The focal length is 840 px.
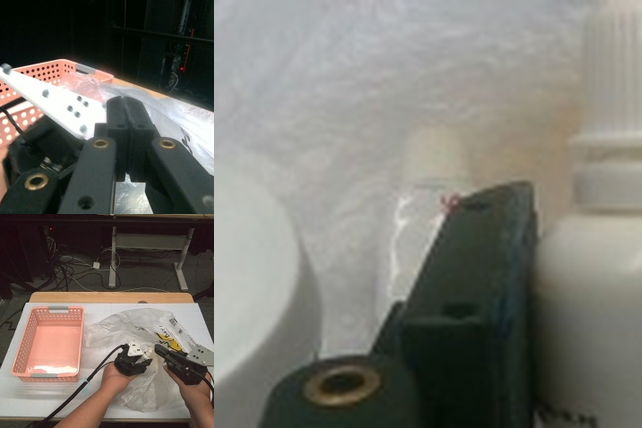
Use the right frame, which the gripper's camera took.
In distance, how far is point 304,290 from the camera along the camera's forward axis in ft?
0.336

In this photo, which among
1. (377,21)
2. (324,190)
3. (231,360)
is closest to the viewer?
(231,360)

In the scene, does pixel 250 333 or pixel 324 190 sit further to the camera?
pixel 324 190

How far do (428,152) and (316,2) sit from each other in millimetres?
73

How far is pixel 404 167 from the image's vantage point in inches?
6.49

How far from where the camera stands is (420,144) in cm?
16.8

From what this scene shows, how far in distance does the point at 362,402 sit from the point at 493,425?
0.043ft

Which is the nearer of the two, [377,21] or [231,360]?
[231,360]

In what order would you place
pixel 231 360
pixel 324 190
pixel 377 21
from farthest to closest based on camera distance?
pixel 377 21 → pixel 324 190 → pixel 231 360

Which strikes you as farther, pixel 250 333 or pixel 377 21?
pixel 377 21

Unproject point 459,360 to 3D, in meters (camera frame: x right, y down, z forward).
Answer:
(0.003, 0.014, 0.079)

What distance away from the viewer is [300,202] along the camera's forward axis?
0.178 meters

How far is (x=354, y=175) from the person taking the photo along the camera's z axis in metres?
0.183

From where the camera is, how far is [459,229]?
10.1 cm

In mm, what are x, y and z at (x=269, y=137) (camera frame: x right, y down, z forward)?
(-32, -16, 192)

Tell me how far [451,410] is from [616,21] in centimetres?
5.2

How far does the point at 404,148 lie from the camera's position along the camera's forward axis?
6.71 inches

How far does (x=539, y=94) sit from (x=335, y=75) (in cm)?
4.7

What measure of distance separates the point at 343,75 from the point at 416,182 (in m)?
0.054

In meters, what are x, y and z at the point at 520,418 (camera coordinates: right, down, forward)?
(0.010, 0.021, 0.086)

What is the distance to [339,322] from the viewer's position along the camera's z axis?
157 mm

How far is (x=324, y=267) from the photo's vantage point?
0.546 feet

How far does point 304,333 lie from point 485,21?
5.29 inches
